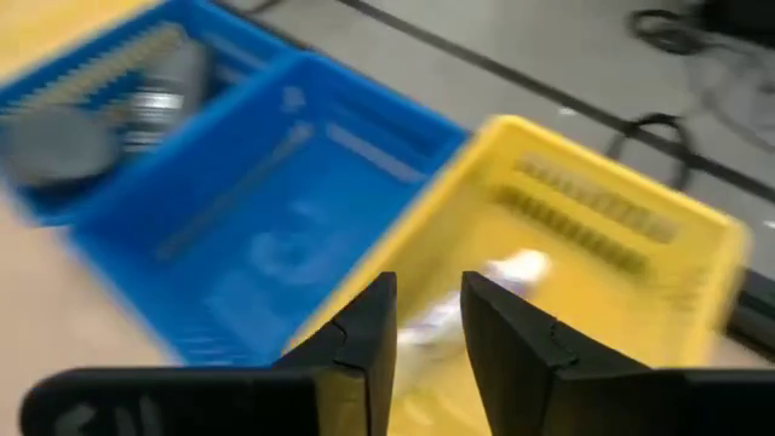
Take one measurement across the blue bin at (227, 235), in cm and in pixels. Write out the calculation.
Actual span ≈ 15.3 cm
Edges: (147, 323), (360, 76)
Span in pixels = √((360 − 147)² + (323 − 76)²) = 326 px
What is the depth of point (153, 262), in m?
0.205
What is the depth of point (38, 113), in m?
0.156
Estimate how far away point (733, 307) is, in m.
0.186
